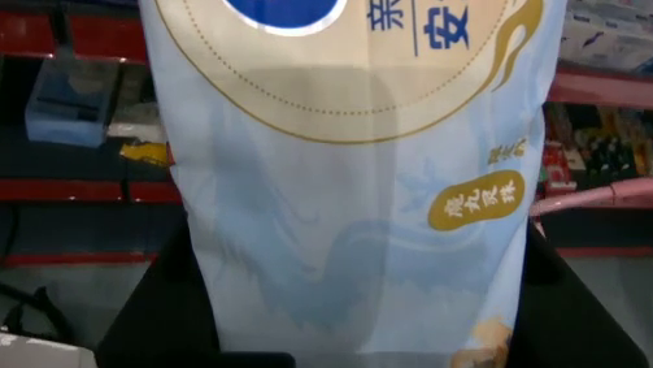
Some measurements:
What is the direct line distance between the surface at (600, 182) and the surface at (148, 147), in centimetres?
Roughly 95.0 cm.
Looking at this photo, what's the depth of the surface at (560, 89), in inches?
20.3 in, roughly.
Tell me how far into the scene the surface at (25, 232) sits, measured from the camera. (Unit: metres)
Somewhere near 1.029 m.
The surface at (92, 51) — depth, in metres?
About 0.374 m from the camera.
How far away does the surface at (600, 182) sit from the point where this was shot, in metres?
It's 0.986 m away.
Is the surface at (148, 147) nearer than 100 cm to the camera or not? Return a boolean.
true
